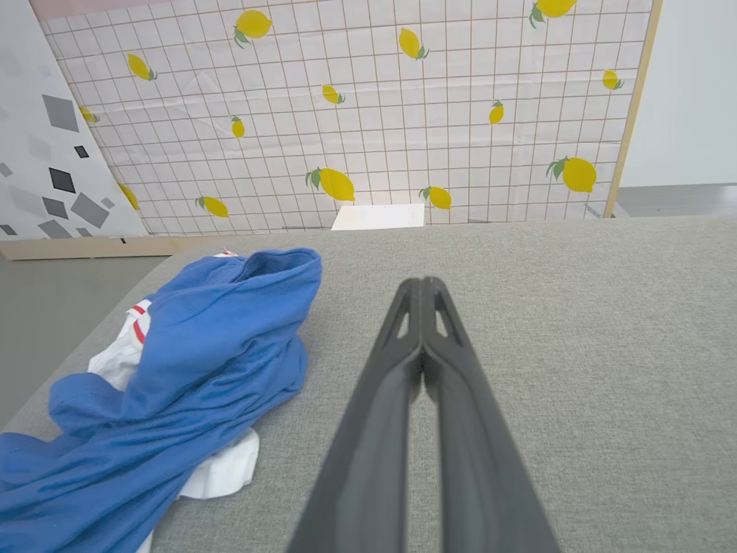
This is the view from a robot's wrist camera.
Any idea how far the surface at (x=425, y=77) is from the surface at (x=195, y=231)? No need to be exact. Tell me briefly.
Roughly 75 centimeters in a straight line.

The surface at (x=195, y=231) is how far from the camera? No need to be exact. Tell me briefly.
It's roughly 109 centimeters from the lens.

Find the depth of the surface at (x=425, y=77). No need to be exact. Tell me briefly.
Roughly 76 centimeters.

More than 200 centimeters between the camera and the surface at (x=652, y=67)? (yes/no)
no

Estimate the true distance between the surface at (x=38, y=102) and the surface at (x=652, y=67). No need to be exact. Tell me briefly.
Approximately 147 centimeters.

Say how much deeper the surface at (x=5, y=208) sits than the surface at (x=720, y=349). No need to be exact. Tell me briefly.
Approximately 90 centimeters.

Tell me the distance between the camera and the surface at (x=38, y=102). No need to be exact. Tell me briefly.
Roughly 90 centimeters.

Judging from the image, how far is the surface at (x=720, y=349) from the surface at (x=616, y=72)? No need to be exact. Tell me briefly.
Close to 71 centimeters.

